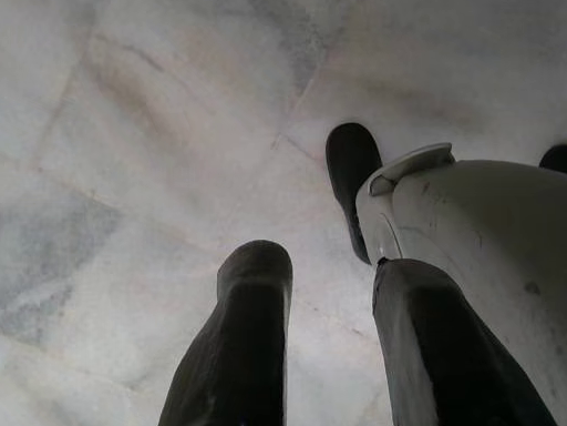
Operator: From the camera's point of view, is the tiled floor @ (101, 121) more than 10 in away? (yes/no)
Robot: yes
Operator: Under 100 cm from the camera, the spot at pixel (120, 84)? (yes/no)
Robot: yes
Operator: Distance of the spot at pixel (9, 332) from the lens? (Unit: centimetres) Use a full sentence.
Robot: The range from the camera to the spot at pixel (9, 332) is 68.6 cm.
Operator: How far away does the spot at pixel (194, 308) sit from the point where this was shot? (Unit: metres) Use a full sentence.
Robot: From the viewpoint of this photo, the spot at pixel (194, 308) is 0.664 m away.
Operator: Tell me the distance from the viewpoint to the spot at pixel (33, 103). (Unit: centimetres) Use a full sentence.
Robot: Along the camera's viewing axis, the spot at pixel (33, 103) is 62.4 cm out.
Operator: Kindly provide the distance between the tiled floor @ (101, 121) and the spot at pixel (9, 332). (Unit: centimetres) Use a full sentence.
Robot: The estimated distance from the spot at pixel (9, 332) to the tiled floor @ (101, 121) is 35.5 cm.
